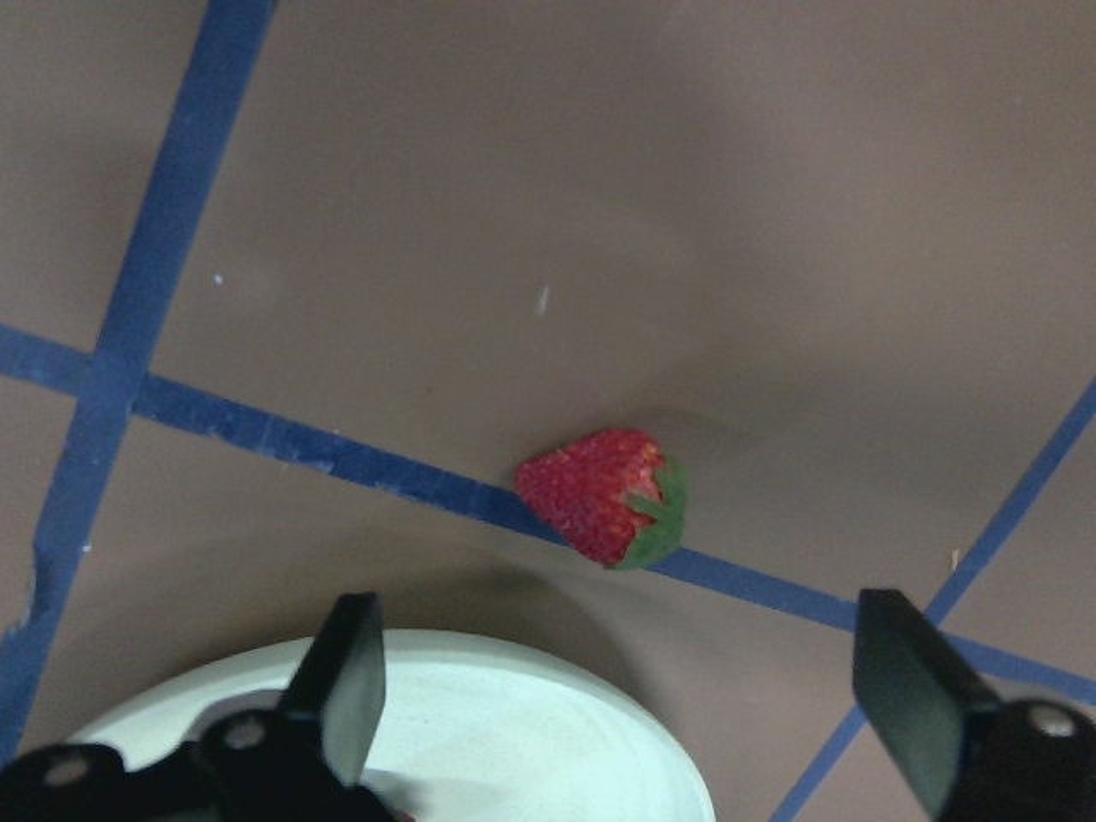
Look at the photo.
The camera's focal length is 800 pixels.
Query: is the strawberry at [603, 497] over 6 centimetres wide
Answer yes or no.
Result: No.
Query: Camera-to-plate at [497, 728] range? Measure in cm.
Result: 20.9
Query: What's the straight distance from the strawberry at [603, 497] over to the plate at [497, 728]? Measure in cm.
Result: 8.2
